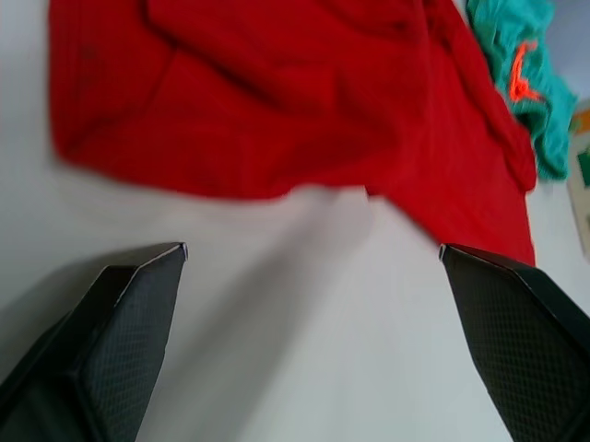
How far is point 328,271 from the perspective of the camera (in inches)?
5.49

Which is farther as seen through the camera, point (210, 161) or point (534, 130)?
point (534, 130)

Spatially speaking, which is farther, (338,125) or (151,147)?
(338,125)

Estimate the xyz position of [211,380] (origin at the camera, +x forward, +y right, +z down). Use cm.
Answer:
(9.7, -2.3, 4.4)

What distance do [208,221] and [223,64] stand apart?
53mm

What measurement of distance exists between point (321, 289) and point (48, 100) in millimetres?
101

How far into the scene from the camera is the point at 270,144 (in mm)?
124

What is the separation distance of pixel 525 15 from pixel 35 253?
52.2 cm

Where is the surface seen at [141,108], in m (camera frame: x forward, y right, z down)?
(0.098, -0.042, -0.030)

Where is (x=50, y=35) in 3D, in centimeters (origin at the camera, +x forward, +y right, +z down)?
(8.9, -6.1, -4.5)

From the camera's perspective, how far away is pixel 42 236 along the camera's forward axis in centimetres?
7.9

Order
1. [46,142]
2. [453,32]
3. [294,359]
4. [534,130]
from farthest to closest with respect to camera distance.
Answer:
[534,130], [453,32], [294,359], [46,142]

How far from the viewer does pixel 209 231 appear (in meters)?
0.107

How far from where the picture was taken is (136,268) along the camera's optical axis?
72 millimetres

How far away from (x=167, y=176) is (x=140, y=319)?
0.144 feet

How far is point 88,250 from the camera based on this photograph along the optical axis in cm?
8.4

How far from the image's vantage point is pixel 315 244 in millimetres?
138

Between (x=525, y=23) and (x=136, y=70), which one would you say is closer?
(x=136, y=70)

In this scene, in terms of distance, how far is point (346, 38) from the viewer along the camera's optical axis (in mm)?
173

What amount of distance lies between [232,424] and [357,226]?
90 mm

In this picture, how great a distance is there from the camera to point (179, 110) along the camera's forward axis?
105mm

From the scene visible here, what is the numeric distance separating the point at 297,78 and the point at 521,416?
11.8 cm

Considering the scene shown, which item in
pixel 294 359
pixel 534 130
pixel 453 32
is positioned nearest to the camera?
pixel 294 359
